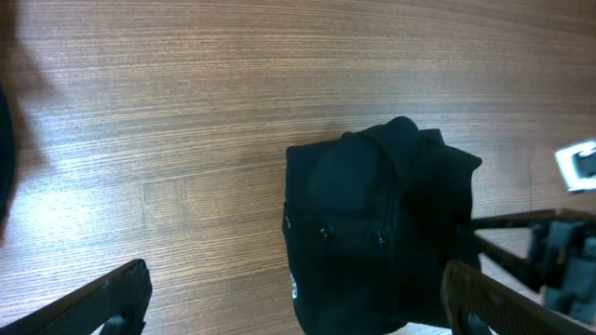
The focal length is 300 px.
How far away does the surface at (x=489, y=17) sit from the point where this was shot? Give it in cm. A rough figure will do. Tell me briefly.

In camera coordinates, the surface at (x=489, y=17) has a depth of 40 cm.

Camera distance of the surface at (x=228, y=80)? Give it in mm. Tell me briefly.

The distance between the lens and the surface at (x=228, y=80) is 305 mm.

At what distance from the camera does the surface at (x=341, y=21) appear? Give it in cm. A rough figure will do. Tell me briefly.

From the viewpoint of this photo, the surface at (x=341, y=21) is 34 cm away.

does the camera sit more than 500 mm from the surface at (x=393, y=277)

no

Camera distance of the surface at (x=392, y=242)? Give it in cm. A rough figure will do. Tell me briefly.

From the viewpoint of this photo, the surface at (x=392, y=242) is 26 cm away.

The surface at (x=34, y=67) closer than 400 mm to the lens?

yes

